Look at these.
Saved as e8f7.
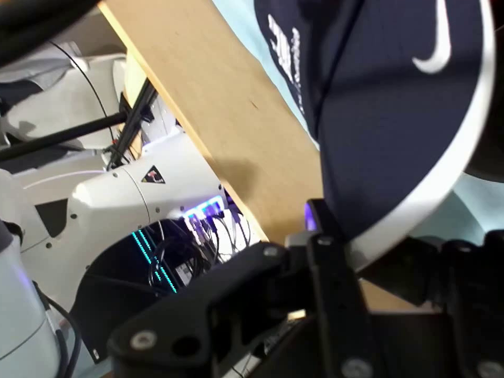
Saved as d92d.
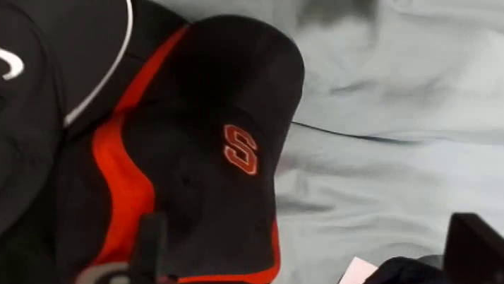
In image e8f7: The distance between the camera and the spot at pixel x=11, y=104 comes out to 2.267 m.
